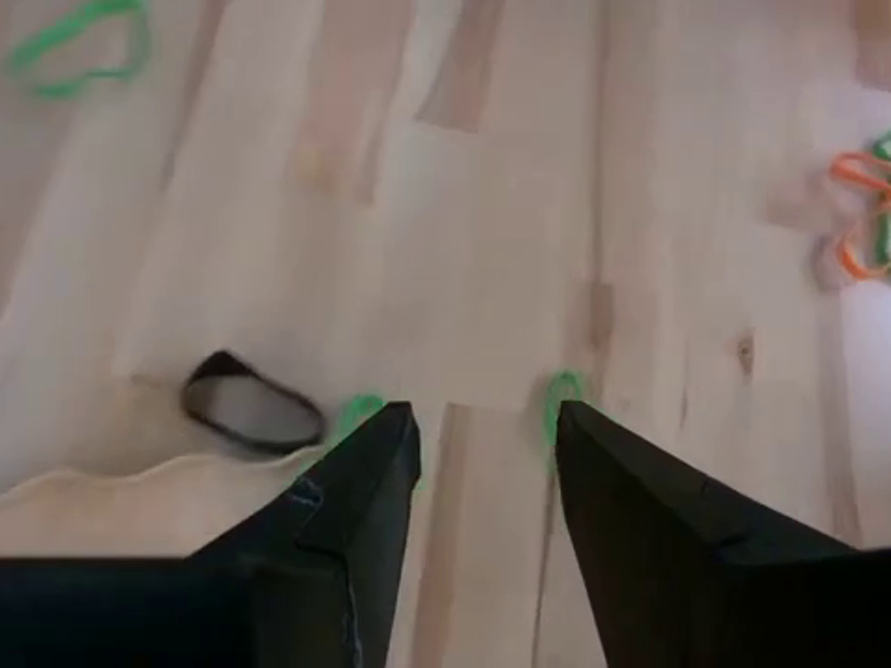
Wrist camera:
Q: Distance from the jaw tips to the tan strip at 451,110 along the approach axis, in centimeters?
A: 20.8
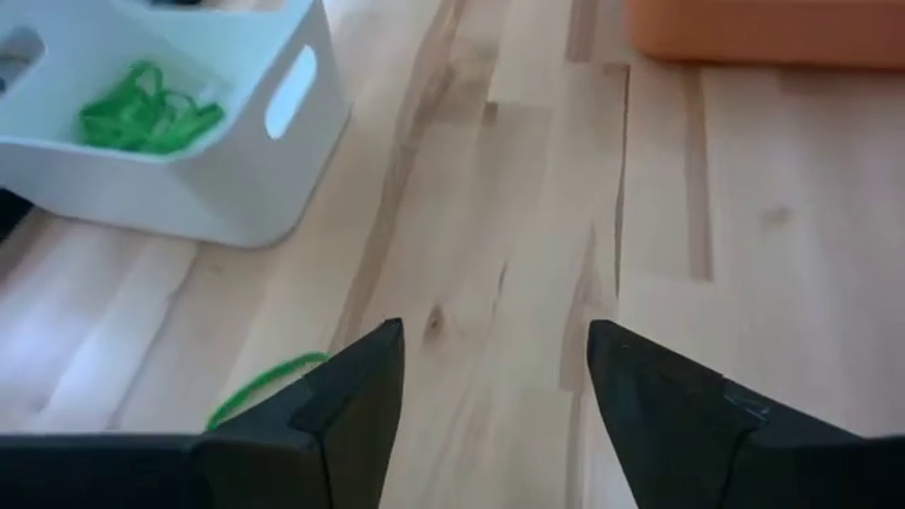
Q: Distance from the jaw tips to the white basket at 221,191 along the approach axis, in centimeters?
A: 10.8
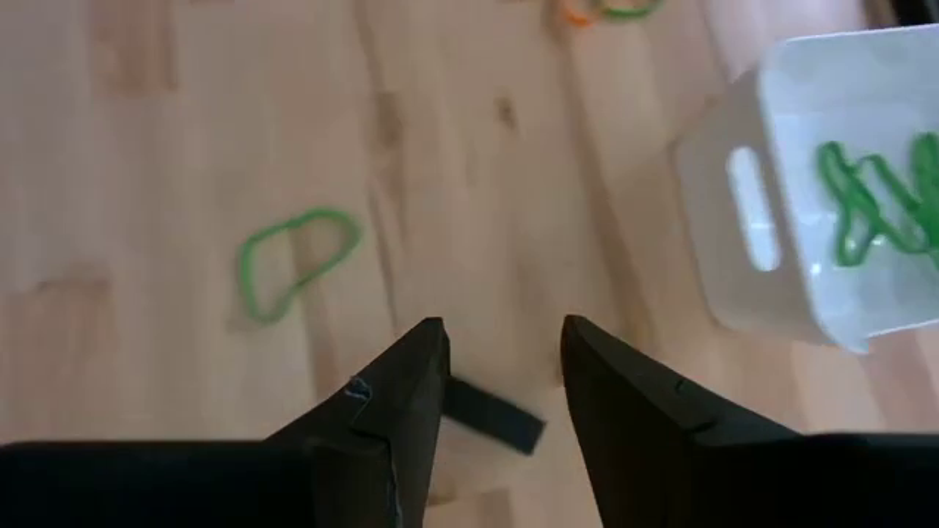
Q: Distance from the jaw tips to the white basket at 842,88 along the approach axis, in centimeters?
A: 19.0
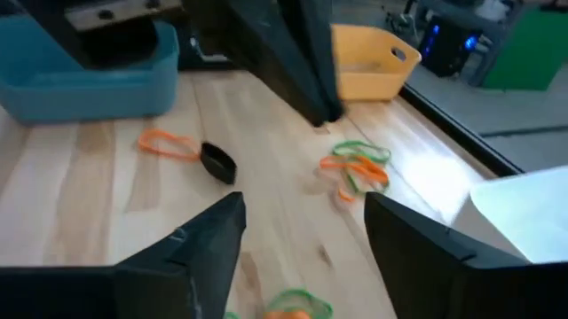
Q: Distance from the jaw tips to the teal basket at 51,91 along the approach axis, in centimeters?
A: 21.3
